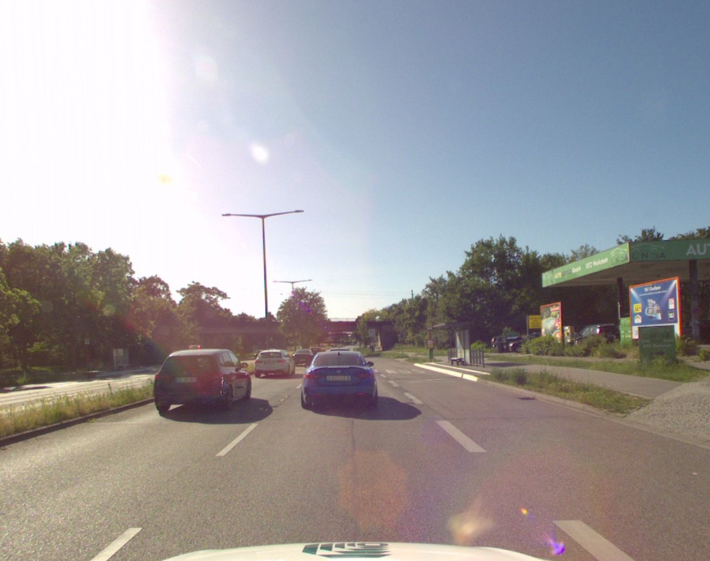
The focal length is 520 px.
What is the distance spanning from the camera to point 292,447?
7823 millimetres

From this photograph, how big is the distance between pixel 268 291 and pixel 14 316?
18.1 m

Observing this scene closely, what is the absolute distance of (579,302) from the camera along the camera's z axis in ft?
183

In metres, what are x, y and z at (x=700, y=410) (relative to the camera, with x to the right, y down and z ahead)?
(6.90, 2.58, 10.50)

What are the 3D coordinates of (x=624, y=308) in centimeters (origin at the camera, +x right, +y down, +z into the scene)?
(1921, 206, 3810)

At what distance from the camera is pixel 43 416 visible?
33.2ft

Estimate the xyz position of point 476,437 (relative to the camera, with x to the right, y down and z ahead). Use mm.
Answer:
(2005, 2574, 8493)

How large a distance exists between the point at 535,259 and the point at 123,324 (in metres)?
46.0

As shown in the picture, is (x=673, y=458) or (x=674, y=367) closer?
(x=673, y=458)

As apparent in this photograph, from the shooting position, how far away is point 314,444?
8.06 metres

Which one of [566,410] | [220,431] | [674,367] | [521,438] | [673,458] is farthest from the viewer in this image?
[674,367]

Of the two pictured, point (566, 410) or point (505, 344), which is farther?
point (505, 344)

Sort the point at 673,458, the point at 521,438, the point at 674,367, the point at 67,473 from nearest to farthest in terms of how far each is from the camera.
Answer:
the point at 67,473, the point at 673,458, the point at 521,438, the point at 674,367

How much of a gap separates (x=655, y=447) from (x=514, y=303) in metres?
53.0

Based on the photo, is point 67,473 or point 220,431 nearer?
point 67,473

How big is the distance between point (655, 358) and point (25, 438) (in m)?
19.1

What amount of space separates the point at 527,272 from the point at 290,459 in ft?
188

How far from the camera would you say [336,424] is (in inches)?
393

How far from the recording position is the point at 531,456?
7.04m

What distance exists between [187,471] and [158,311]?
69.0 metres

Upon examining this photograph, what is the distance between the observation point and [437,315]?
240ft

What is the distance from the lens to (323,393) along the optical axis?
11561 mm

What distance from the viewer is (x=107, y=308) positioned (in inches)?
2226
